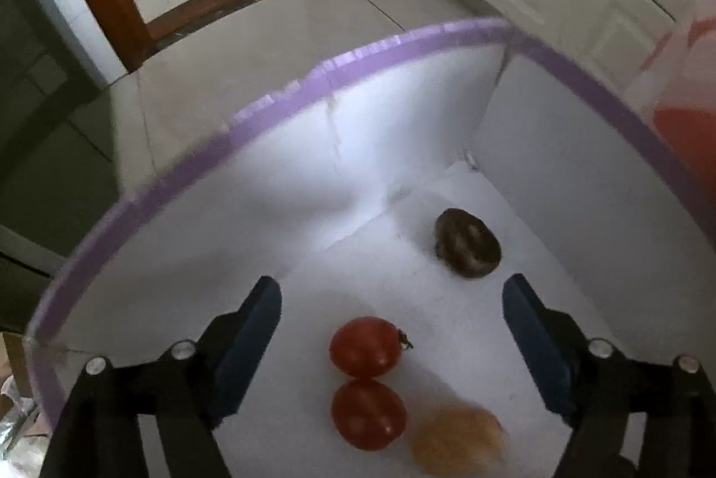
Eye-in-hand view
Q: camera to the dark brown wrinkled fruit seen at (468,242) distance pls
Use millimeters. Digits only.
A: 167
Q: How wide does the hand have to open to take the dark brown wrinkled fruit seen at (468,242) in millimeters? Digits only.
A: 41
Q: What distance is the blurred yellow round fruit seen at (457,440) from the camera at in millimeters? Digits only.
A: 134
